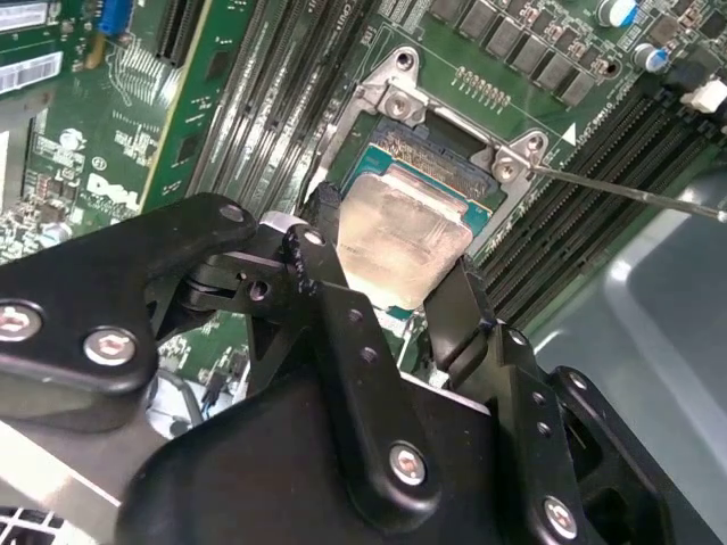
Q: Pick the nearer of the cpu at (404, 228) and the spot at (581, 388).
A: the spot at (581, 388)
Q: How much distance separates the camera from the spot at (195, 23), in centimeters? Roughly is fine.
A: 14 cm
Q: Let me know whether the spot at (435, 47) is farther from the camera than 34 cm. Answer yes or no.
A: no
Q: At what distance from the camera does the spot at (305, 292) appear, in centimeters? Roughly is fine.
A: 9 cm
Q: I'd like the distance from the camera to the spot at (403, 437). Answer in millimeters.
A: 66 mm
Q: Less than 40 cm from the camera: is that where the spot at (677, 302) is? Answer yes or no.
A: yes
